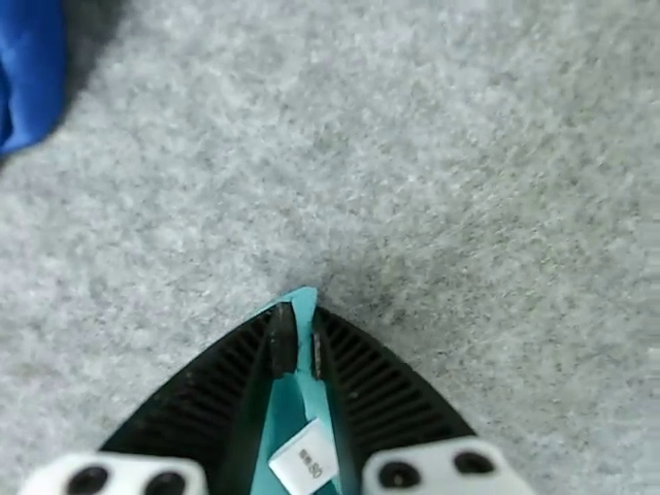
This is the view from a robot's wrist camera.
What distance separates the spot at pixel [393, 76] from the spot at pixel [591, 225]?
A) 6.7 cm
B) 4.4 cm
A)
Camera distance of the spot at pixel [24, 269]?
A) 4.4 cm
B) 7.3 cm
C) 11.9 cm
D) 19.5 cm
C)
the camera and the spot at pixel [147, 193] less than 30 cm apart?
A) No
B) Yes
B)
Is the spot at pixel [266, 329] or is the spot at pixel [233, 422] the farther one from the camera?
A) the spot at pixel [266, 329]
B) the spot at pixel [233, 422]
A)
What's the camera's distance to the spot at pixel [591, 225]?
A) 27.0 cm
B) 12.5 cm
B)
